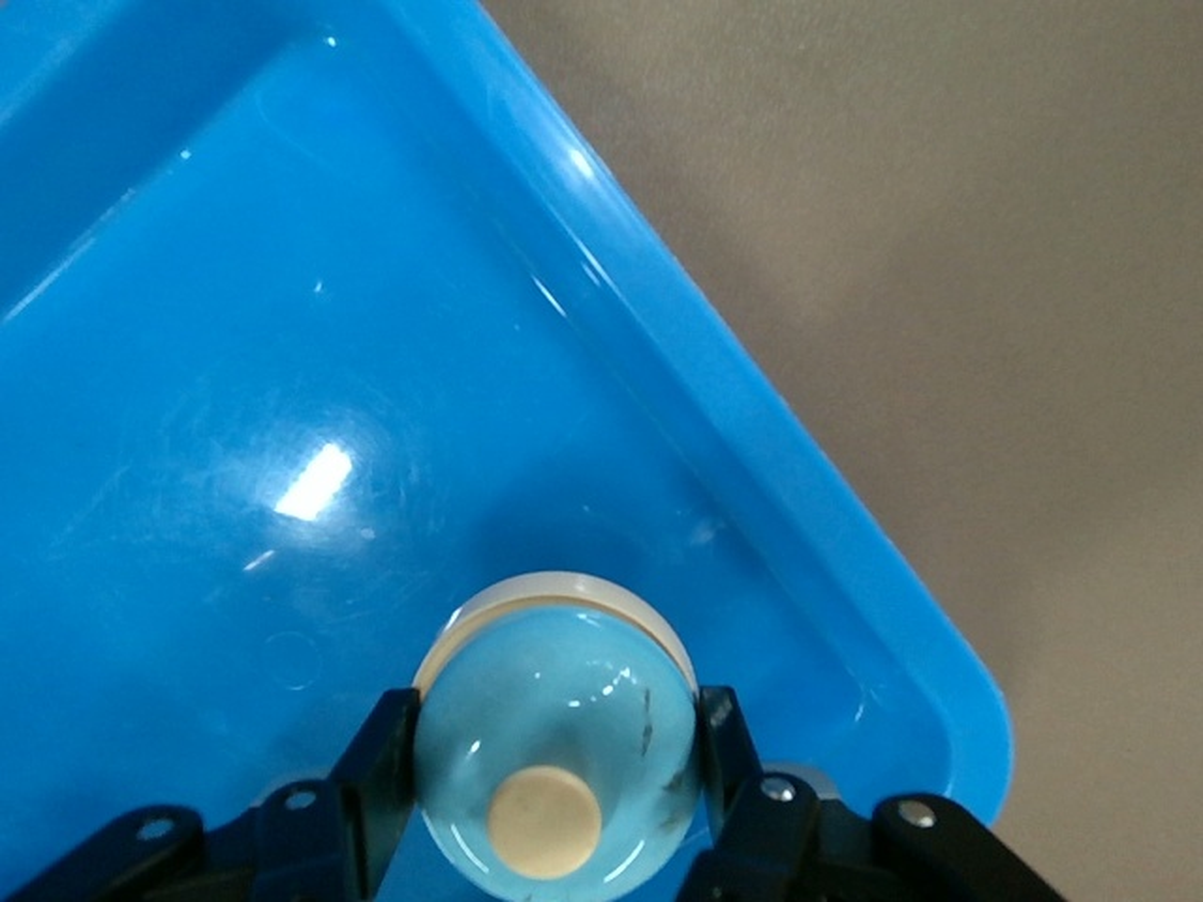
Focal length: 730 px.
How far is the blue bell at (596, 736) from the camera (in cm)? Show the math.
Physical size ≈ 5.2 cm
Opposite edges: (414, 736), (696, 736)
Size in pixels = 696 - 414 = 282 px
Distance from the camera = focal length · physical size / size in pixels = 730 · 5.2 / 282 = 13.5 cm
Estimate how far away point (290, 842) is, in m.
0.10
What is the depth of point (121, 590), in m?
0.18
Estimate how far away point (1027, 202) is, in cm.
17.2
